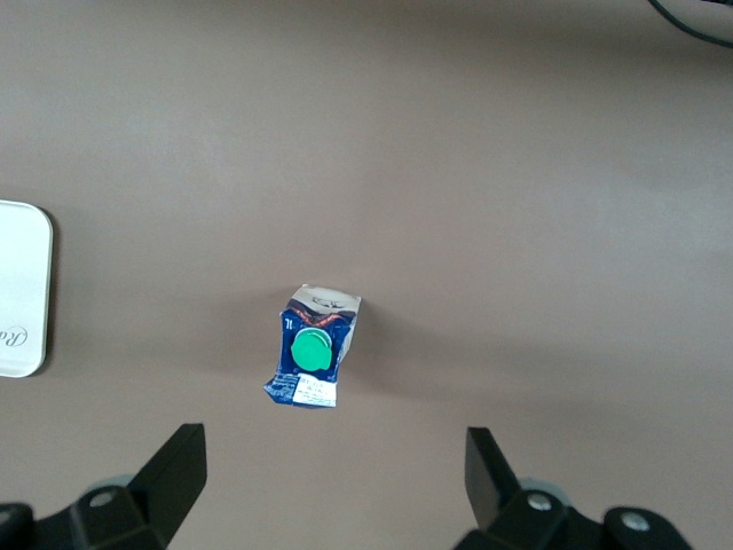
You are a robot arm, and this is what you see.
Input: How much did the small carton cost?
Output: Can't tell from the photo.
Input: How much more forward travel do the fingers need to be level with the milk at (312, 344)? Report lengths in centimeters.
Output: The milk at (312, 344) is 18.2 centimetres ahead.
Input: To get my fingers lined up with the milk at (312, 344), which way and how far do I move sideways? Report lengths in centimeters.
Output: 3.2 centimetres left, roughly.
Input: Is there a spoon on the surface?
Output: No, there isn't.
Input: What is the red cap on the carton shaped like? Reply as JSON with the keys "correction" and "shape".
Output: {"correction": "The cap is green, not red.", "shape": "round"}
